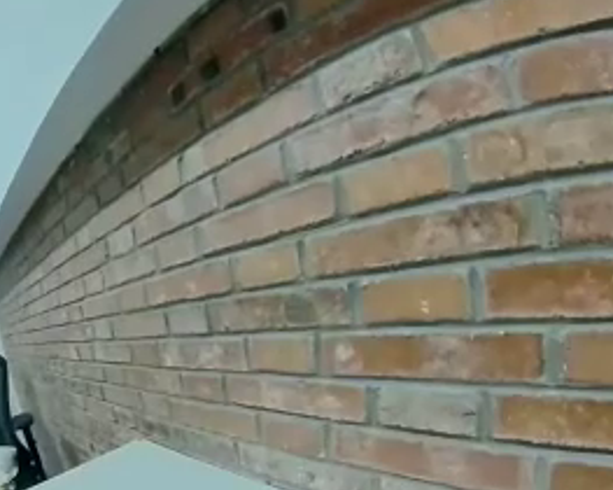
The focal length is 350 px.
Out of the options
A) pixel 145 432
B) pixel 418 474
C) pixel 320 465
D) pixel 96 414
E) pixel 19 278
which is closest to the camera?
pixel 418 474

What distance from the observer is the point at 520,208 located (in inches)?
11.96

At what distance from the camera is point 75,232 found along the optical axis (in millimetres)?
796

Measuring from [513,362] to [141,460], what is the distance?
67.5 cm

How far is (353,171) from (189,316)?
0.346 m

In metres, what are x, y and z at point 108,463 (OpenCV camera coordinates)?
(-0.406, 0.440, 0.556)

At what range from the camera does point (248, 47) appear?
45.6 centimetres

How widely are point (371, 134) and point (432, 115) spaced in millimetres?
62

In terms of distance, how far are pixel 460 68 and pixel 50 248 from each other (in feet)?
3.633

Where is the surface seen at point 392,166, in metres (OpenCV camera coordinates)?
(0.086, -0.078, 0.367)

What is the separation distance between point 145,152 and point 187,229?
177 millimetres

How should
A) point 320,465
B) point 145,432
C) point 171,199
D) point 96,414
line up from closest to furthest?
point 320,465, point 171,199, point 145,432, point 96,414

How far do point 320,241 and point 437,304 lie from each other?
0.473 ft

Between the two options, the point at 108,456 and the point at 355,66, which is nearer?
the point at 355,66

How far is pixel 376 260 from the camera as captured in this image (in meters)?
0.377

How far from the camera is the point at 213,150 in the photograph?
501 mm

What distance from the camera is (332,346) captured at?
1.334 ft

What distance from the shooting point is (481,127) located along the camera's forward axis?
32.0 centimetres

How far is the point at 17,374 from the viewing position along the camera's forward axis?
1.550 metres

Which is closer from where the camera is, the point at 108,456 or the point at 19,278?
the point at 108,456

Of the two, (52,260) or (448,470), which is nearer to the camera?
(448,470)

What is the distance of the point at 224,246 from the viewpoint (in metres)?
0.495

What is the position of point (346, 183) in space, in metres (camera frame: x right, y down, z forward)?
(0.043, -0.066, 0.394)
